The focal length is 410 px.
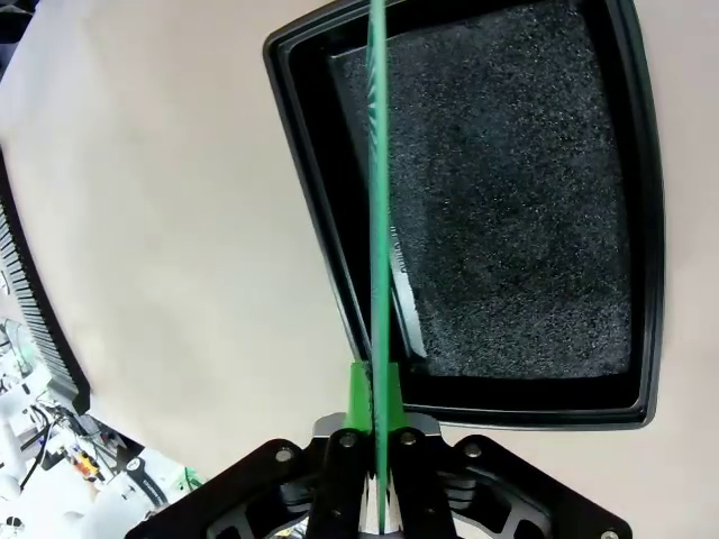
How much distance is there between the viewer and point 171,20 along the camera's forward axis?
19.0cm

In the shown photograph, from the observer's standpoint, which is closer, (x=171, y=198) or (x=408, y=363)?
(x=408, y=363)

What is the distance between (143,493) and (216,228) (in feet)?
2.537

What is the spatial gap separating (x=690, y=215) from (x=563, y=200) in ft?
0.185

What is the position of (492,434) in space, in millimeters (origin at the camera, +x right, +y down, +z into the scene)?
(74, 88, 208)

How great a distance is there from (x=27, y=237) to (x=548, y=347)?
659 mm

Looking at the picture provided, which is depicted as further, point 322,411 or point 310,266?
point 322,411

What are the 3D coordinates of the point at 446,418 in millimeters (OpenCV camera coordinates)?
(41, 68, 185)

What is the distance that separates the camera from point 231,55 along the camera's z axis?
183 mm

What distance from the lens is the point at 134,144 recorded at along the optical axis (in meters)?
0.249

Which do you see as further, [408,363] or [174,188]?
[174,188]

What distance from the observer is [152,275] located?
302 mm

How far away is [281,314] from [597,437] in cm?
19.8

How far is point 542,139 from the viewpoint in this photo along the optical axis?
0.427 feet

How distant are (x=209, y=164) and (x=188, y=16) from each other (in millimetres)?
93

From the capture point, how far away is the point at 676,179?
0.117 metres

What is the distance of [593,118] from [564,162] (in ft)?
0.066

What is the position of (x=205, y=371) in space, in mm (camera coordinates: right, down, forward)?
(-134, 80, 324)

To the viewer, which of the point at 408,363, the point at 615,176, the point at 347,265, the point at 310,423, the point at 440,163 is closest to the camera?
the point at 615,176

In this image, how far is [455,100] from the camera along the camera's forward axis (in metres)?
0.139

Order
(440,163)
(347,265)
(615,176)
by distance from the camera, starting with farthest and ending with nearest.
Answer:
(347,265), (440,163), (615,176)

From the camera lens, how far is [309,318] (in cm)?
23.5

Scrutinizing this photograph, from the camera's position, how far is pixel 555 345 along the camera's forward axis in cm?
15.9
